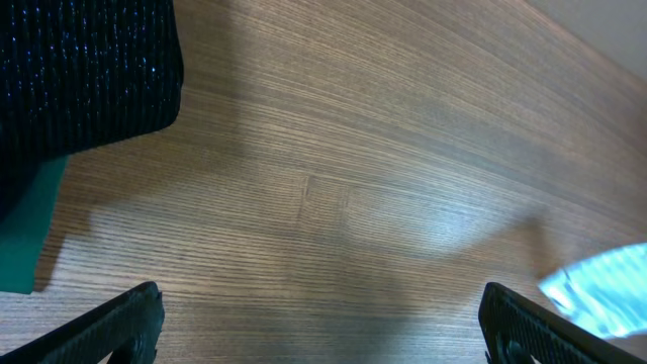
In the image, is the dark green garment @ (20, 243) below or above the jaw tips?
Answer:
above
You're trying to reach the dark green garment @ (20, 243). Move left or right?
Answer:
left
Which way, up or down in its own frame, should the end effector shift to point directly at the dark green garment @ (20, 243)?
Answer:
down
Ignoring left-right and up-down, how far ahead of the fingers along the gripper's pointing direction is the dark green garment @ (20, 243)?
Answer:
~2.6 inches
